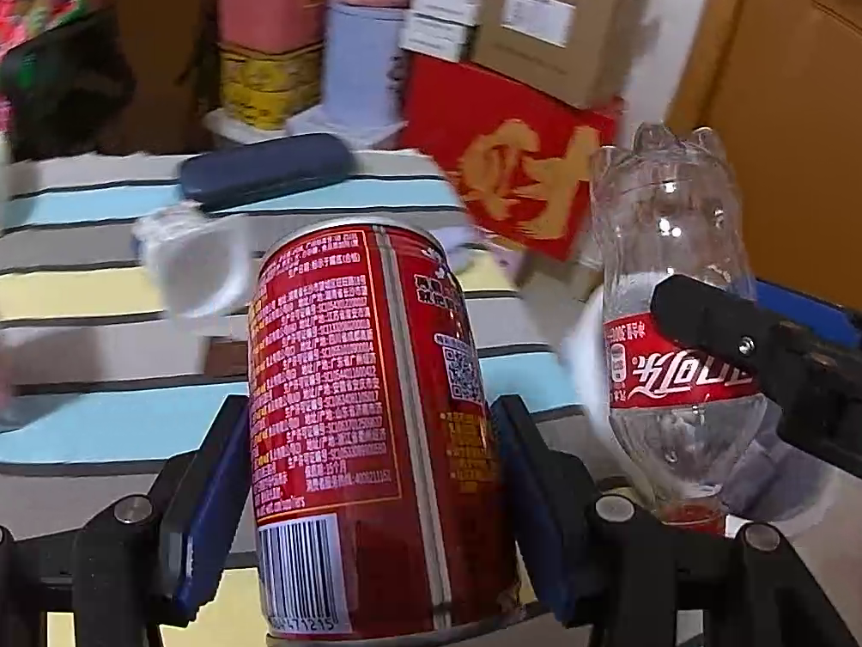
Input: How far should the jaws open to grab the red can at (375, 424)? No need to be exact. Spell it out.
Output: Four centimetres
